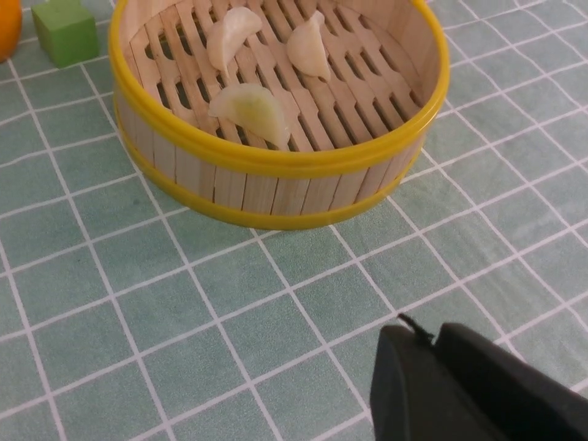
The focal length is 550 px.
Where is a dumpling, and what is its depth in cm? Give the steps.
Position in the image: (244, 103)
Opposite edges: (219, 92), (288, 125)
Size in pixels = √((288 − 219)² + (125 − 92)²) = 76 px
Actual size ≈ 4.8 cm
Depth = focal length × actual size ÷ size in pixels = 550 × 4.8 ÷ 76 = 34.7 cm
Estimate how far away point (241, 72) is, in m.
0.395
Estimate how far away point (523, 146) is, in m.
0.421
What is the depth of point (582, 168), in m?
0.411
